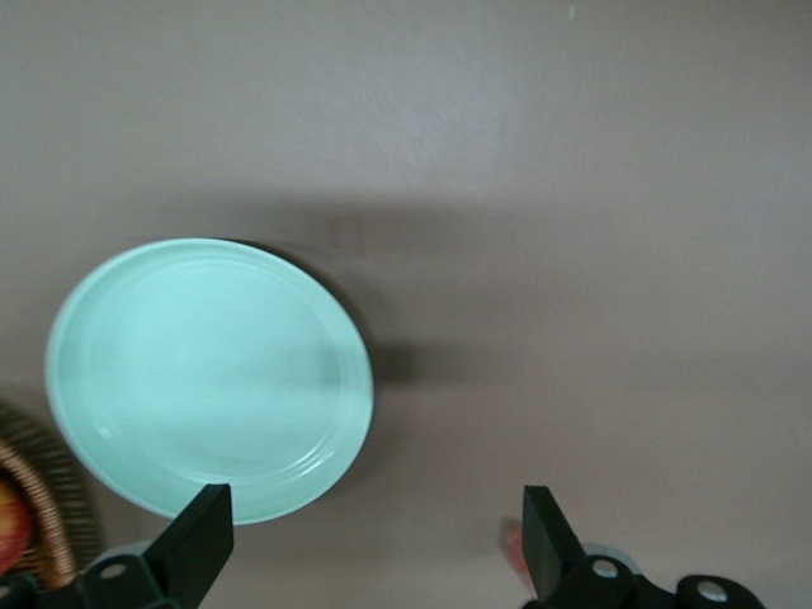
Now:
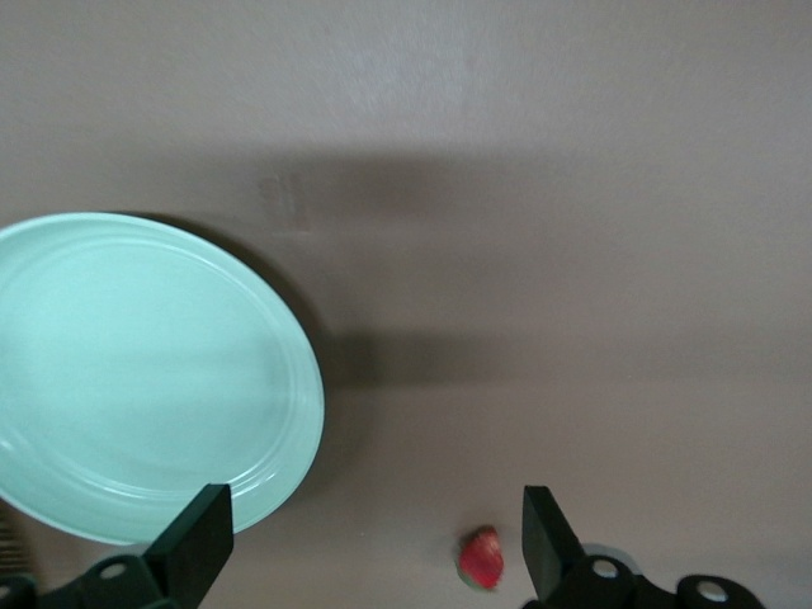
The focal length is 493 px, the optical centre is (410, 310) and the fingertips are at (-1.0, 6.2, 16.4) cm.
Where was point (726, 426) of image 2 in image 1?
[709, 436]
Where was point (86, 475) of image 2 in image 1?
[162, 460]
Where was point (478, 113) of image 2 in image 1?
[505, 172]
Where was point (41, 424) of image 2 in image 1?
[132, 415]
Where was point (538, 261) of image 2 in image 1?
[548, 290]
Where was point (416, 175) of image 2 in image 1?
[453, 220]
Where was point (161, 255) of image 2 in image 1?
[248, 274]
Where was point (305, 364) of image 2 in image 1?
[356, 366]
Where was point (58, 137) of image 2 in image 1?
[177, 179]
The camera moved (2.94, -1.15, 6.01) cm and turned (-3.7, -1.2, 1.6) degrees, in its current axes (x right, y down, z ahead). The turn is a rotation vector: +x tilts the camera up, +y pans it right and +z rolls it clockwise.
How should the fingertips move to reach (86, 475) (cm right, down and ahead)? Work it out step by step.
Same point in image 1: (162, 460)
Lens distortion: small
Without the rotation = (162, 460) rotated by (3.7, 1.2, -1.6) degrees = (183, 431)
Shift in x = 183 - 86 = 97 px
Pixels from centre = 183 - 410 = -227 px
Depth = (focal length * move right - pixels from centre * move ahead) / shift = (493 * 2.94 - (-227) * 6.01) / 97 = (1449.42 - (-1364.27)) / 97 = 2813.69 / 97 = 29.0 cm
Right of the camera ~ -19.2 cm
Down from the camera ~ 9.8 cm
From the fingertips = (right, down, depth) - fingertips = (-19.2, 9.8, 29.0) - (-1.0, 6.2, 16.4) = (-18.2, 3.6, 12.6) cm
Between the fingers? no
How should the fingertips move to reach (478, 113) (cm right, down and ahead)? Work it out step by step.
Same point in image 1: (505, 172)
Lens distortion: small
Without the rotation = (505, 172) rotated by (3.7, 1.2, -1.6) degrees = (513, 133)
Shift in x = 513 - 478 = 35 px
Pixels from centre = 513 - 410 = 103 px
Depth = (focal length * move right - pixels from centre * move ahead) / shift = (493 * 2.94 - 103 * 6.01) / 35 = (1449.42 - 619.03) / 35 = 830.39 / 35 = 23.7 cm
Right of the camera = (x - centre x) * depth / focal length = (478 - 410) * 23.7 / 493 = 3.3 cm
Down from the camera = (y - centre y) * depth / focal length = (113 - 310) * 23.7 / 493 = -9.5 cm
From the fingertips = (right, down, depth) - fingertips = (3.3, -9.5, 23.7) - (-1.0, 6.2, 16.4) = (4.3, -15.7, 7.3) cm
Between the fingers? no
